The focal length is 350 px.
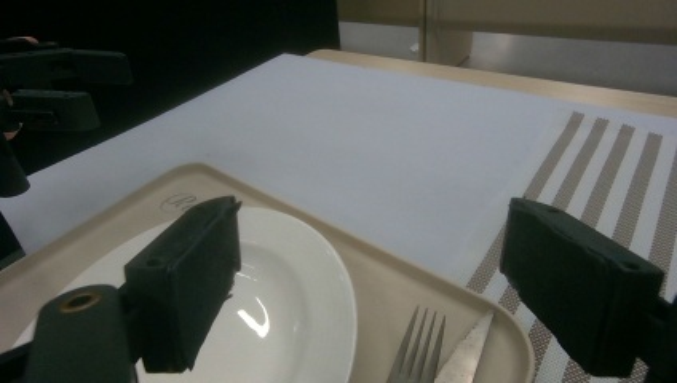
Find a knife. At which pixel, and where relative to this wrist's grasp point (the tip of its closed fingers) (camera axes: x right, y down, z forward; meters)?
(468, 351), offset (0.068, 0.088, 0.091)

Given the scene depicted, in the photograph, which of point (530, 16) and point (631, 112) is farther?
point (530, 16)

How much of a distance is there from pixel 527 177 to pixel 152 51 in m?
0.664

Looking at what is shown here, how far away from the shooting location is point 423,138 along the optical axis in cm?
39.5

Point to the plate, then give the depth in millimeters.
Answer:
(304, 294), 241 millimeters

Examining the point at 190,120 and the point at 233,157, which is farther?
the point at 190,120

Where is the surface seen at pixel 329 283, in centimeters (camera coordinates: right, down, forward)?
(-0.5, 6.1, 23.1)

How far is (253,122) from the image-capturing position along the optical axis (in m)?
0.479

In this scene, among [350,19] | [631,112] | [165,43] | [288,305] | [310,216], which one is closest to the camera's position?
[288,305]

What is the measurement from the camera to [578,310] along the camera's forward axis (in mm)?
70

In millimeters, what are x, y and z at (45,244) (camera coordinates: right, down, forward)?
(-265, 49, 312)

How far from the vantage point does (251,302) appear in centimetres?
25.4

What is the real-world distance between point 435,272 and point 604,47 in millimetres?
1608

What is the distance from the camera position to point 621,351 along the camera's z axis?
6.5cm

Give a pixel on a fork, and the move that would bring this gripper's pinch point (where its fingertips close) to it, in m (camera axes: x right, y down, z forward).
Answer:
(415,343), offset (0.038, 0.086, 0.097)

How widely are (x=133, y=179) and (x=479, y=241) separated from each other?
380 millimetres

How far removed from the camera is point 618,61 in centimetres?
135.6

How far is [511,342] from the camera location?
0.206 metres

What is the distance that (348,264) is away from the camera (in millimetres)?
272

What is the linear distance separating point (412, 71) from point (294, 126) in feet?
0.799
